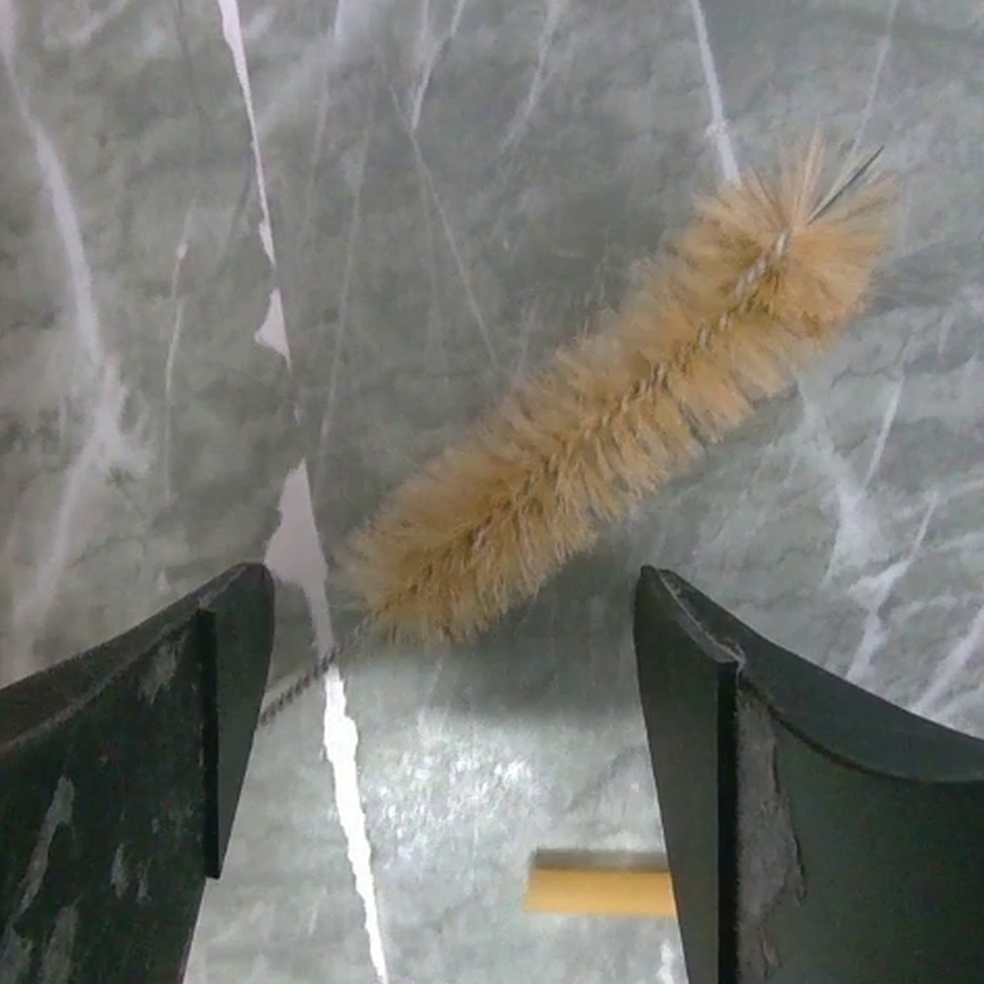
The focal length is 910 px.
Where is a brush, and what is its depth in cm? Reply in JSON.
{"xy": [747, 296], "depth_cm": 14.3}
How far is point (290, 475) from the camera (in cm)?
15.6
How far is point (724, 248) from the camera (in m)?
0.14
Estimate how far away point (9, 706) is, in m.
0.09
